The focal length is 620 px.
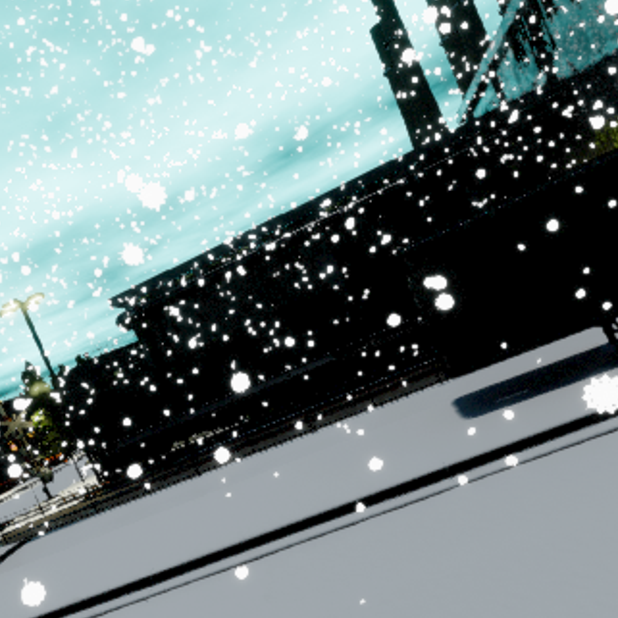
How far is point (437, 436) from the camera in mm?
12403

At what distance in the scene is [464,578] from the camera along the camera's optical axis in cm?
668

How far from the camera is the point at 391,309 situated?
80.9 feet

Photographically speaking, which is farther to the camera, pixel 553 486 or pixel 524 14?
pixel 524 14

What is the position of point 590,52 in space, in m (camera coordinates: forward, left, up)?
(36.52, -13.88, 12.51)

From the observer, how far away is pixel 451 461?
10.3 m

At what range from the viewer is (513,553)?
6899mm

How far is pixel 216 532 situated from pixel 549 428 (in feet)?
20.2

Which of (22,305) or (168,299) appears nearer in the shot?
(22,305)

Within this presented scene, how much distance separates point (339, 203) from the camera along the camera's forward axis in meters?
42.5

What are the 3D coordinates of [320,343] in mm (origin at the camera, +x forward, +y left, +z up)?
(24917, -317, -1563)

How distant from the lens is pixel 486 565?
6.83 meters

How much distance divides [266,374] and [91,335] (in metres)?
12.0

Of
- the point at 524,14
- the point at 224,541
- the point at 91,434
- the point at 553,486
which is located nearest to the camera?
the point at 553,486

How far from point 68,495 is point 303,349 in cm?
1414

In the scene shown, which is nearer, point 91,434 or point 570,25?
point 91,434

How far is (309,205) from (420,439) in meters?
30.8

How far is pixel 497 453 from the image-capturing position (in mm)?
10164

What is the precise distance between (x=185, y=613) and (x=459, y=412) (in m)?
7.58

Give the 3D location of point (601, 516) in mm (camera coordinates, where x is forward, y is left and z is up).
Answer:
(7086, -3190, -2367)

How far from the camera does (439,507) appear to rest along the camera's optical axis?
30.1 ft

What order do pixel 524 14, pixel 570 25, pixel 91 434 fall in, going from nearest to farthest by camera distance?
pixel 91 434 < pixel 570 25 < pixel 524 14

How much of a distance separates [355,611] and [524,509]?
8.77 feet
